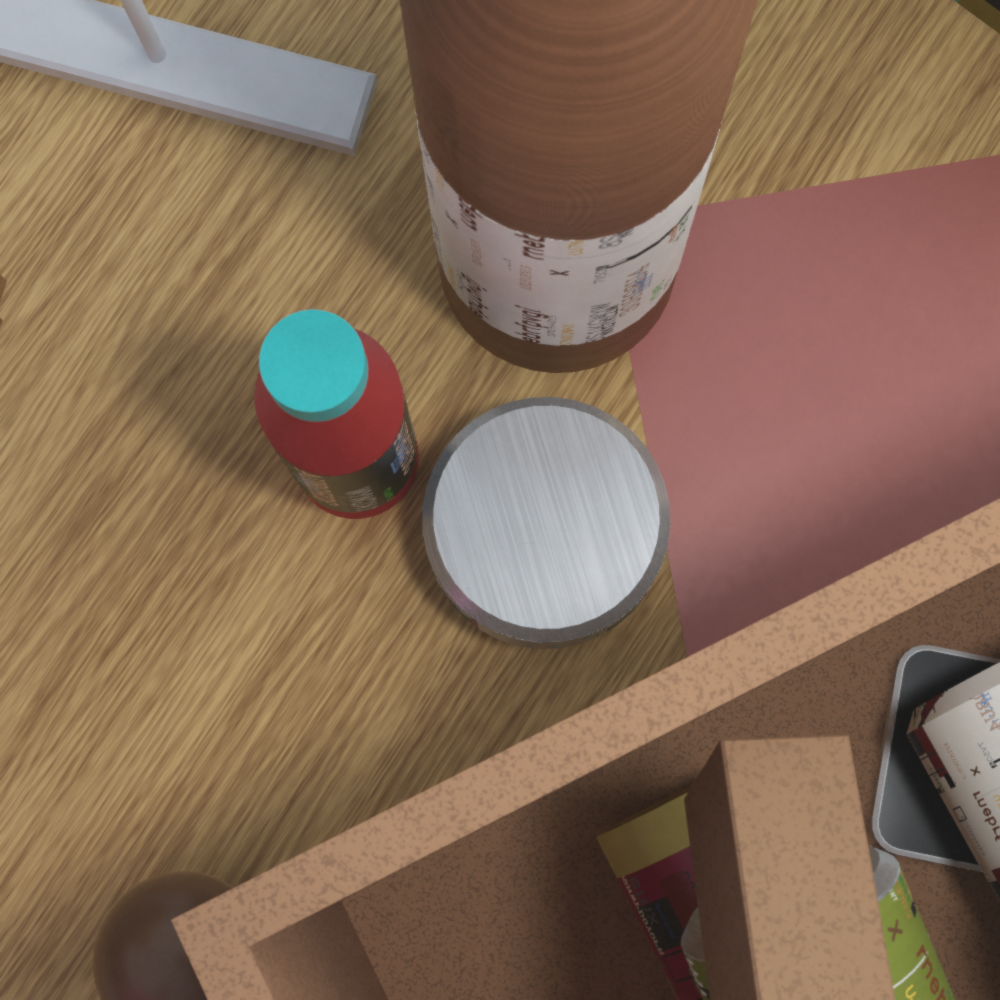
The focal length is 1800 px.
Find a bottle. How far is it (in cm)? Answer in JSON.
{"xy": [336, 414], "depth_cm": 52.1}
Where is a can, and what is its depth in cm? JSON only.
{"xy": [545, 522], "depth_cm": 61.3}
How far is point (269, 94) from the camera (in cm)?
66.5
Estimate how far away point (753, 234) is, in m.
0.666
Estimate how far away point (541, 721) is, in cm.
63.7
